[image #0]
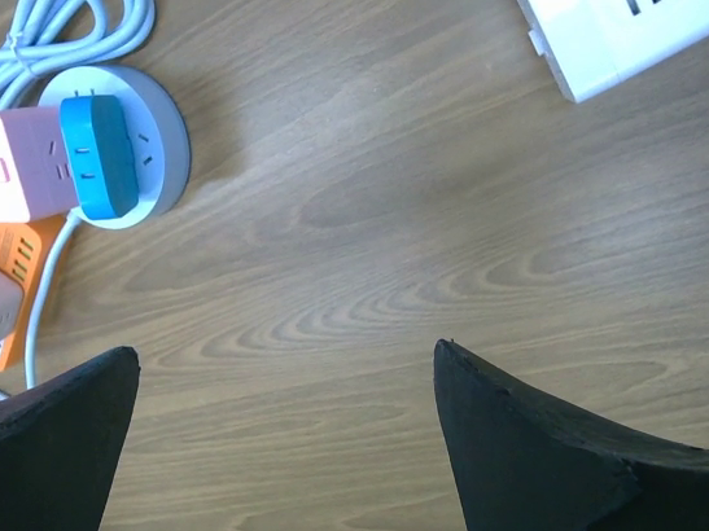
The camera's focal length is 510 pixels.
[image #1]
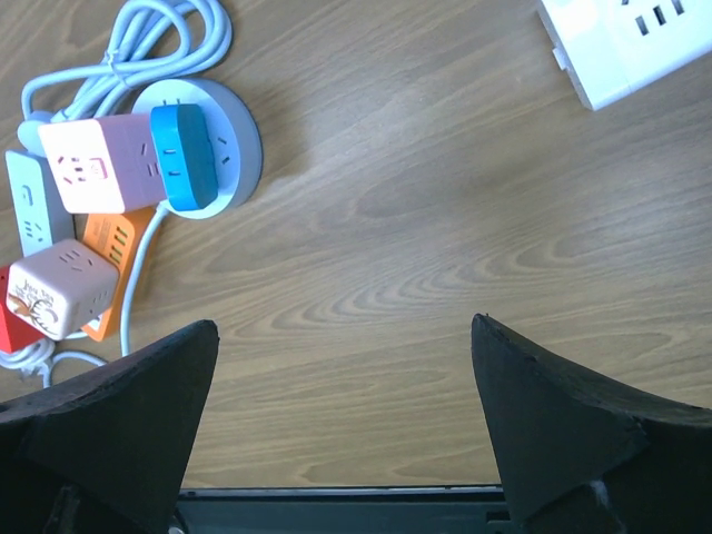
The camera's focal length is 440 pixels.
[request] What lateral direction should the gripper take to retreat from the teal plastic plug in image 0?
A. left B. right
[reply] B
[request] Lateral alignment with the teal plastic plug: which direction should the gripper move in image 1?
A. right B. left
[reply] B
